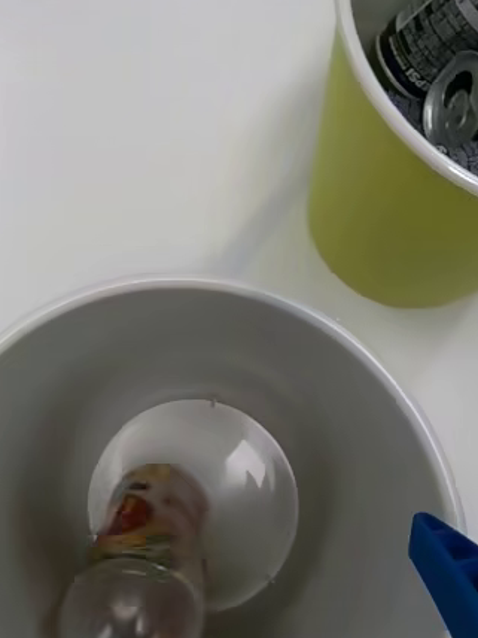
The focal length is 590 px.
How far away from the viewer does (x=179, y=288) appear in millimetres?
220

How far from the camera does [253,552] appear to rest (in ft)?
1.329

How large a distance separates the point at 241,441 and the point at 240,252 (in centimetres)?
14.6

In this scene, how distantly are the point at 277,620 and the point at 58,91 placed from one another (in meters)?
0.430

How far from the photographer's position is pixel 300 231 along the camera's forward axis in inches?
18.48

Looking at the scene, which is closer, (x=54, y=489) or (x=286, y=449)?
(x=54, y=489)

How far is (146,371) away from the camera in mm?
355

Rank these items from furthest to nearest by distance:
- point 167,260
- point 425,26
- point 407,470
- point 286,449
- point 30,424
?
1. point 167,260
2. point 286,449
3. point 425,26
4. point 30,424
5. point 407,470

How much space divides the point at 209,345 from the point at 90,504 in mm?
186

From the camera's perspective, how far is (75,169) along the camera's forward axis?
47.1 cm

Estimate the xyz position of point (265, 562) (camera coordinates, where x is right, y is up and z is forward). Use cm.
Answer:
(1.9, -17.2, 40.3)

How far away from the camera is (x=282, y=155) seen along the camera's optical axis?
48.1 cm

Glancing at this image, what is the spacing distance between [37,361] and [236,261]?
24.5 centimetres

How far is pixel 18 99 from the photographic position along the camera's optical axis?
0.482 m

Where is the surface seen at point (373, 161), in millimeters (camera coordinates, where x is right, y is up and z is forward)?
(60, 71, 279)

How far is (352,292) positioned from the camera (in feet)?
1.511

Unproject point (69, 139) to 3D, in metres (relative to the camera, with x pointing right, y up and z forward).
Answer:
(-0.137, 0.144, 0.476)

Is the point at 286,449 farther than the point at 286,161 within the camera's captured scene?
No

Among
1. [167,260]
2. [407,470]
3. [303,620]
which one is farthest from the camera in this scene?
[167,260]

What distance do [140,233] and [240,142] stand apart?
4.27 inches

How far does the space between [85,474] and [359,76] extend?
11.89 inches

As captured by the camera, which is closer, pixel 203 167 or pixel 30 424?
pixel 30 424

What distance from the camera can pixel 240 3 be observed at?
1.662ft
